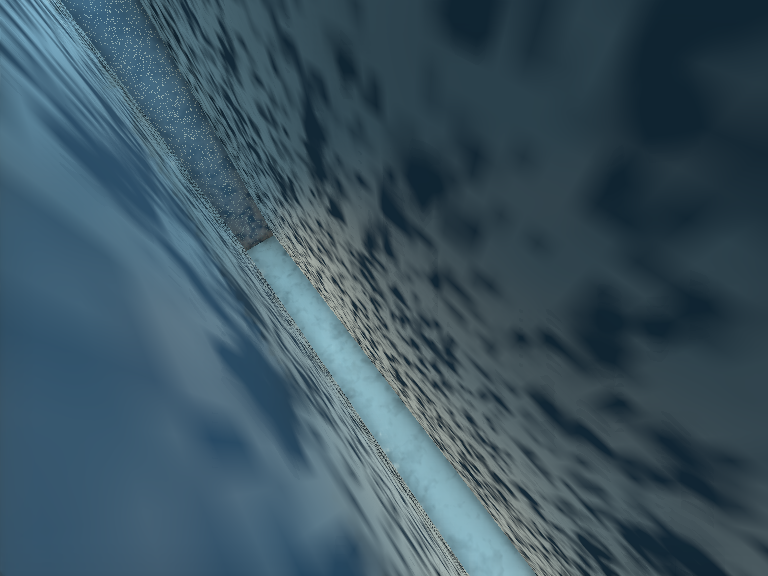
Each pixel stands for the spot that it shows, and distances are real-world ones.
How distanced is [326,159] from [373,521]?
0.219 m

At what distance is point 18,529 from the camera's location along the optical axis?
1.8 cm

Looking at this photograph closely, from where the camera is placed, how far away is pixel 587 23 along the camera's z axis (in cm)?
6.4

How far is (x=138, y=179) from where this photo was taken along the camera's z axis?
0.120m

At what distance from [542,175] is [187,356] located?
0.332ft

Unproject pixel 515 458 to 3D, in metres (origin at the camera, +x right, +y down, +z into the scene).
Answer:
(0.116, 0.150, 0.275)

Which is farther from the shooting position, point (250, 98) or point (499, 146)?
point (250, 98)

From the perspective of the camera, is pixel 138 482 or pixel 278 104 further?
pixel 278 104

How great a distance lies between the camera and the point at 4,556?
0.017 metres

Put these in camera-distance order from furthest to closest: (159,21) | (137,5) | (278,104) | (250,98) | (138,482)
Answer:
(137,5)
(159,21)
(250,98)
(278,104)
(138,482)

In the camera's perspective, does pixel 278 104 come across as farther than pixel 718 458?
Yes

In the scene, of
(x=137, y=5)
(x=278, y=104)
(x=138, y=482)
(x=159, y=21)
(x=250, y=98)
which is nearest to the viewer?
(x=138, y=482)

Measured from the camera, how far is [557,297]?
117mm

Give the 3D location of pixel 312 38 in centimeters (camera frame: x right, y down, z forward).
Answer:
(-3.5, -12.2, 15.2)

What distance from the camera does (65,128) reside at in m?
0.077

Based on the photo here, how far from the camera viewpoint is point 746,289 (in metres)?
0.068

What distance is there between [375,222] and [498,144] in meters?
0.132

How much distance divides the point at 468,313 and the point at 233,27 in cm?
26.8

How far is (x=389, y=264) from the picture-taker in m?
0.252

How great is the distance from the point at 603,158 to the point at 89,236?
10.8cm

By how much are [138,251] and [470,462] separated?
518mm

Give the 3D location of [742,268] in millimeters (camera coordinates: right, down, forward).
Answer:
(77, -4, 67)

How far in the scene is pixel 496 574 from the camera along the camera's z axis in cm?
58.7
